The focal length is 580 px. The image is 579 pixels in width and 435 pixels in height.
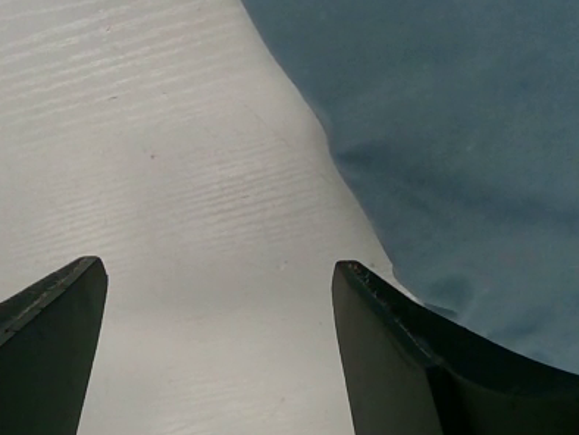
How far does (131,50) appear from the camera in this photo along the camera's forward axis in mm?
198

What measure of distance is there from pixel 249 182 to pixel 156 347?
0.090 m

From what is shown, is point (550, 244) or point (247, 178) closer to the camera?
point (247, 178)

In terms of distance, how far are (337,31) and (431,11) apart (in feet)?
0.108

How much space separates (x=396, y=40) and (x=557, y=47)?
0.059m

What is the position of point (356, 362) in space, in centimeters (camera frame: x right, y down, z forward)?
(1.4, 3.1, 12.5)

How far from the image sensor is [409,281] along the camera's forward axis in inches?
9.75

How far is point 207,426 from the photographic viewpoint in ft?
0.921

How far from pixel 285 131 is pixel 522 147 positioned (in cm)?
9.1

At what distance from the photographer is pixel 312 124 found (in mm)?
218

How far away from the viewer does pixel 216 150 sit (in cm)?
21.8

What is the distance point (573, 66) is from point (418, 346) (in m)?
0.168

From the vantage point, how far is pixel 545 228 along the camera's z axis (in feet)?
0.798

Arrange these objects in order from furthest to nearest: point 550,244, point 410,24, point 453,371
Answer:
point 550,244 → point 410,24 → point 453,371

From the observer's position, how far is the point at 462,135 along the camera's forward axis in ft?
0.732

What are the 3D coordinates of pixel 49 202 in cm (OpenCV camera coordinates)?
(-9.5, -0.6, 22.0)

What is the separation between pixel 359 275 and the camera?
0.129m

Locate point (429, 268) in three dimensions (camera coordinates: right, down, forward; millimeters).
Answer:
(58, 21, 246)

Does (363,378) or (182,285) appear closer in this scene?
(363,378)

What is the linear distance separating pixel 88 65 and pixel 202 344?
0.131 m

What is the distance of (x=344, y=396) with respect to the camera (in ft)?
0.919

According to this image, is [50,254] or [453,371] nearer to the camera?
[453,371]

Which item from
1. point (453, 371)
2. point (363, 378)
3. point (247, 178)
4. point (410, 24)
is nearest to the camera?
point (453, 371)
